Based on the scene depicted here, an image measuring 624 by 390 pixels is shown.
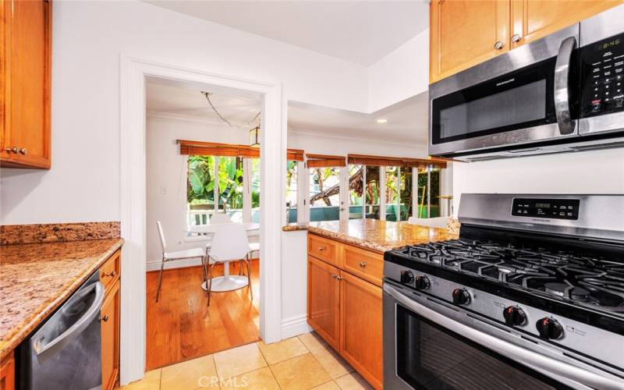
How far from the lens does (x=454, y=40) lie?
1.45 m

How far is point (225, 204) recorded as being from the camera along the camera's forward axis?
4.77m

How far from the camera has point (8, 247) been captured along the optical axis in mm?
1459

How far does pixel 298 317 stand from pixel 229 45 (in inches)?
85.3

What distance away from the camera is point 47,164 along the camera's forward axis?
155 centimetres

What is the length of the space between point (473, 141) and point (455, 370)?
3.16 feet

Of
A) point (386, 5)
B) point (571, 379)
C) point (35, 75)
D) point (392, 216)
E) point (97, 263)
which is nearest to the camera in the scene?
point (571, 379)

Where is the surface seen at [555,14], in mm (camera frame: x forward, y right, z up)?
(1076, 945, 700)

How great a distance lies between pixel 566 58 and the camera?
96cm

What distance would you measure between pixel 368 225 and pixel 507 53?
4.97 ft

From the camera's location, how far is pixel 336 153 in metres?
5.64

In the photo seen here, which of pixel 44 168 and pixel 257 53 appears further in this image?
pixel 257 53

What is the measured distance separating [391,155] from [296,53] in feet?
15.0

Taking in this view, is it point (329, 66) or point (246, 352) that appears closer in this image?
point (246, 352)

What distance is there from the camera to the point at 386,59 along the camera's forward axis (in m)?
2.34

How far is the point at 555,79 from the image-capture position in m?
0.98

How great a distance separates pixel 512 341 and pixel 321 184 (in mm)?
4961

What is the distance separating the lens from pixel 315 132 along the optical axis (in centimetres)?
534

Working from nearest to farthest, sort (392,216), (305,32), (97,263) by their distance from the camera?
(97,263)
(305,32)
(392,216)

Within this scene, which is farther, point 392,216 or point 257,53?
point 392,216

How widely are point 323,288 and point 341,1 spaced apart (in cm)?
194

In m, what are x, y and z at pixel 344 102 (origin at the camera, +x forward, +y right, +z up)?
(2.48, 0.29, 0.83)

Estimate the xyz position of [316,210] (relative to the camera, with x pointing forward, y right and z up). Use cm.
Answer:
(589, 9, -34)
